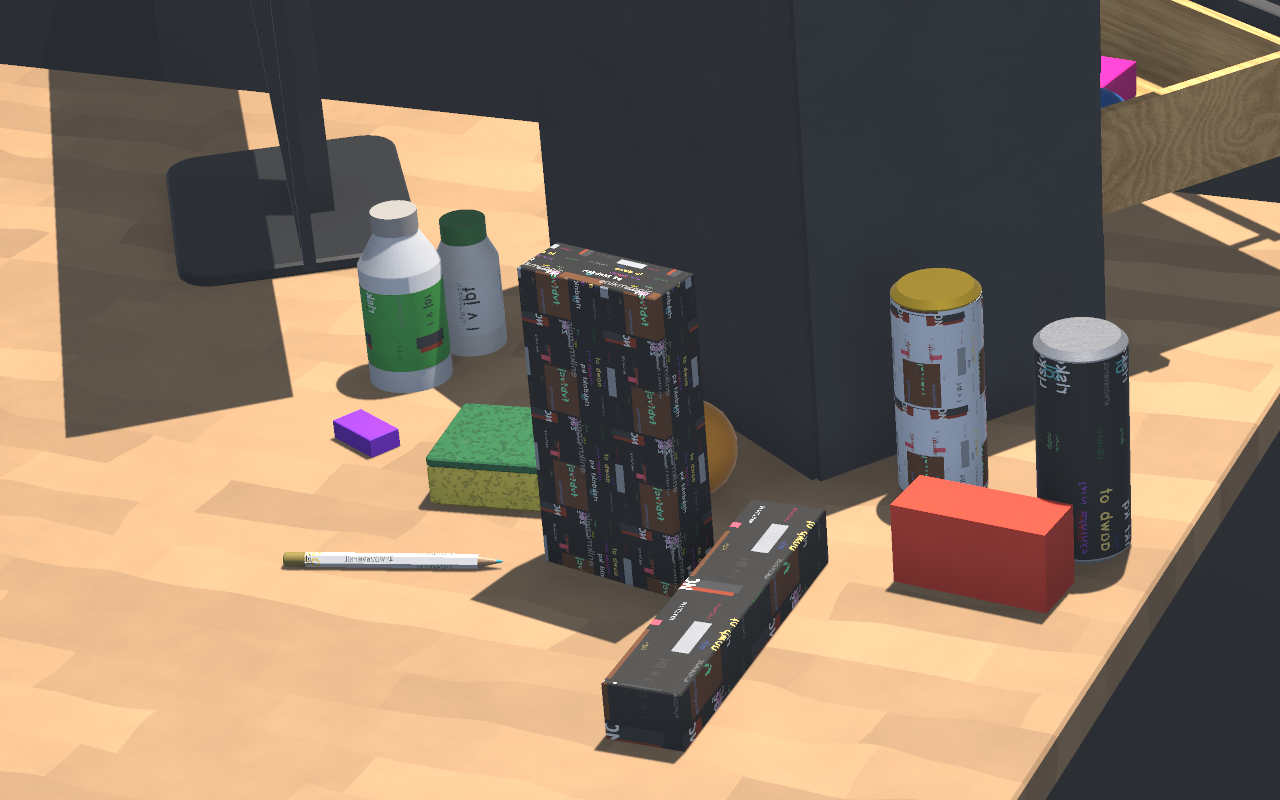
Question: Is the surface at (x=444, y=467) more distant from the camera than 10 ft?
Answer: no

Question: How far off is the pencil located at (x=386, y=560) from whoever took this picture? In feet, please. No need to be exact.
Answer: 7 ft

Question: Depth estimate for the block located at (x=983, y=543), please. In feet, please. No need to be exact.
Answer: 7 ft

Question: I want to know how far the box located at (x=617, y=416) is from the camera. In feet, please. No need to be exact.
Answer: 7 ft

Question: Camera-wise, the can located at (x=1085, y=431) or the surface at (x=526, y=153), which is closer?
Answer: the can located at (x=1085, y=431)

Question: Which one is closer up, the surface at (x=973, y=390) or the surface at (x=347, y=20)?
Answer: the surface at (x=973, y=390)

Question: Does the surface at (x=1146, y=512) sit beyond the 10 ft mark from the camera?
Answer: no

